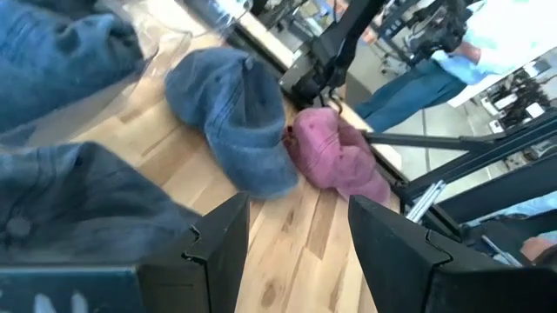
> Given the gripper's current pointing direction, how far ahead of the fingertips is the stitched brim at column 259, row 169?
Roughly 30.8 cm.
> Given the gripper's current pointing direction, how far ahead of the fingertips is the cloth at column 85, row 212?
Roughly 12.6 cm.
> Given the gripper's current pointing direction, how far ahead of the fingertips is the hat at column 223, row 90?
Roughly 31.0 cm.
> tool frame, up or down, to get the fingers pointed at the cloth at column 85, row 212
It's down.
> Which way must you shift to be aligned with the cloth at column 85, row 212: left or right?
That's left.
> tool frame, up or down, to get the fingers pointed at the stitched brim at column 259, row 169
Move the gripper down.
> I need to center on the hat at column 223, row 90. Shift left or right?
Easy: left.
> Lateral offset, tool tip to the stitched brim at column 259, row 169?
About 4.3 cm to the left, I think.
